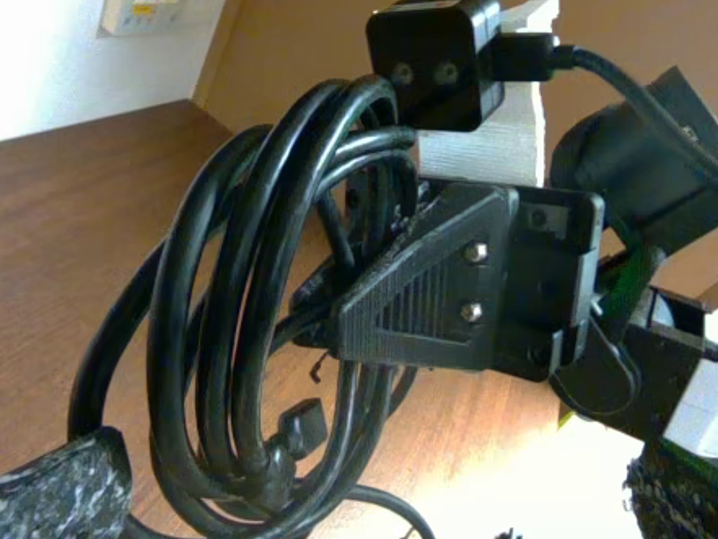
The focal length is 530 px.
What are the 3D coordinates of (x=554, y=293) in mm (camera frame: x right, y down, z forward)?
(70, 9, 185)

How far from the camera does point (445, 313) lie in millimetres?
174

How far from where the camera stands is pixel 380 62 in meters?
0.194

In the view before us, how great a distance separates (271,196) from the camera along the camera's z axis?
4.45 inches

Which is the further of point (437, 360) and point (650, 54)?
point (650, 54)

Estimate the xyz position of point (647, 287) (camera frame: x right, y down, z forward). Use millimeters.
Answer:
(135, 8, 238)

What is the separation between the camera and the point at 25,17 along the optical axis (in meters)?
0.579

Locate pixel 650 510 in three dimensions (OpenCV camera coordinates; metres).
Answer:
(0.050, 0.042, 0.087)

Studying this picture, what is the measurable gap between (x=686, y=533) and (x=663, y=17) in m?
0.711

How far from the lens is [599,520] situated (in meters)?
0.680

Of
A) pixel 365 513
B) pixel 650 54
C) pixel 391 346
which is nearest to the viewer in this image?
pixel 391 346

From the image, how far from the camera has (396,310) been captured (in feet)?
0.511

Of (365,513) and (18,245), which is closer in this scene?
(365,513)

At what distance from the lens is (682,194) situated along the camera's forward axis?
21.9 centimetres

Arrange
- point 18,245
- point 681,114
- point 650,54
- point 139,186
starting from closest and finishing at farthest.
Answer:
1. point 681,114
2. point 18,245
3. point 650,54
4. point 139,186

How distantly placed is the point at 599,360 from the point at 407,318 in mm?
122

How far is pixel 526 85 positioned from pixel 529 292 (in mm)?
74

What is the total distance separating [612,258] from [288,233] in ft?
0.628

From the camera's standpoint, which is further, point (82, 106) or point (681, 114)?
point (82, 106)

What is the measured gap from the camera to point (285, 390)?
0.593 metres

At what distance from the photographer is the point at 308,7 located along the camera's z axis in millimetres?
799

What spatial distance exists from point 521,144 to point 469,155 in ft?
0.065

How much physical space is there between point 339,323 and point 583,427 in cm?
79.9
